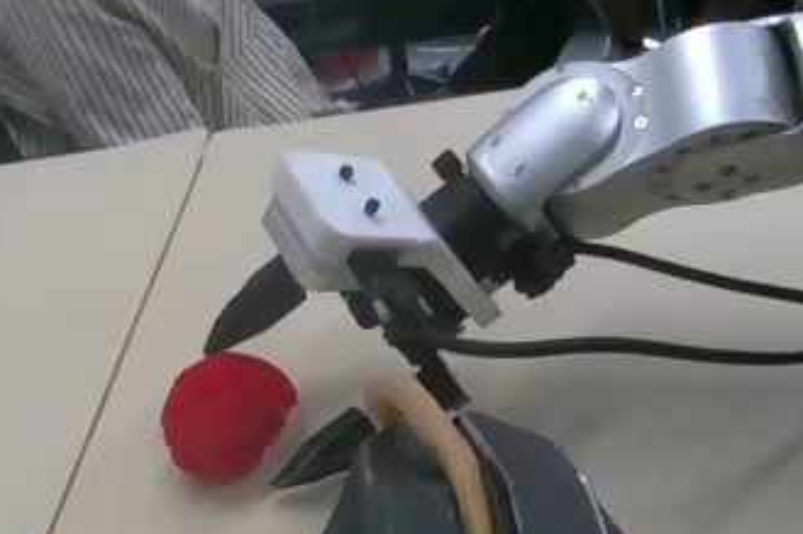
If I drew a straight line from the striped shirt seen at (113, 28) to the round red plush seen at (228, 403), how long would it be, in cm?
My estimate is 60.6 cm.

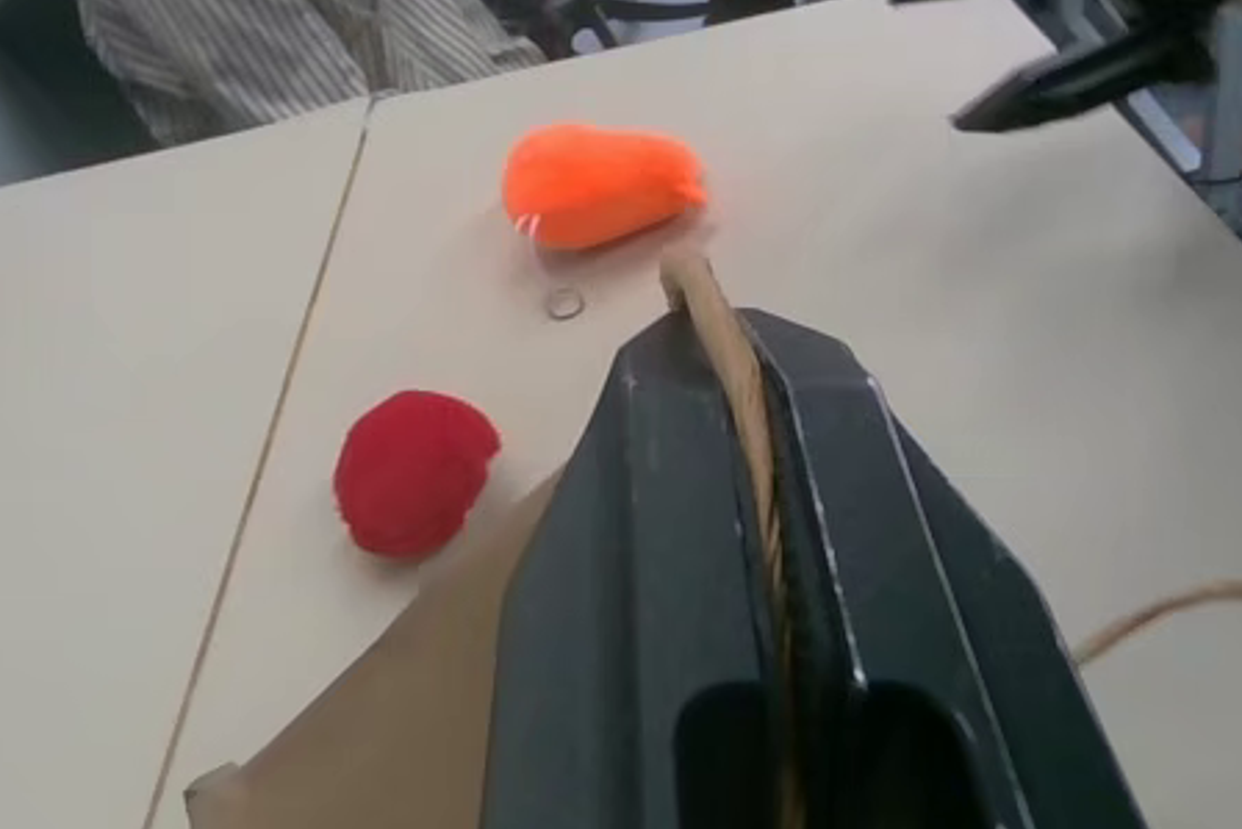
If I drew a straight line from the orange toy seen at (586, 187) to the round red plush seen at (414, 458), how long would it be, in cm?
My estimate is 17.6 cm.

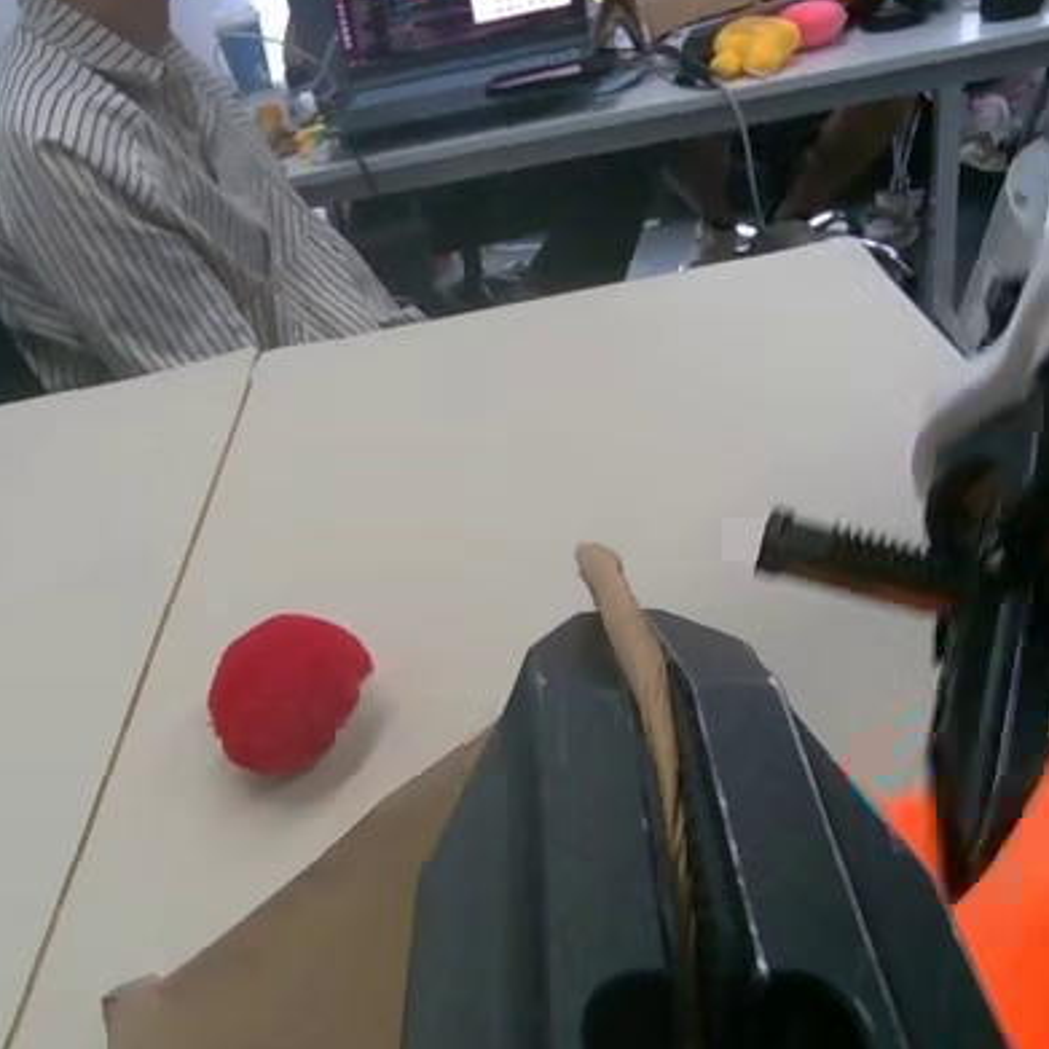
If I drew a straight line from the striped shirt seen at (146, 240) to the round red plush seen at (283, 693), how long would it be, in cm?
My estimate is 62.1 cm.

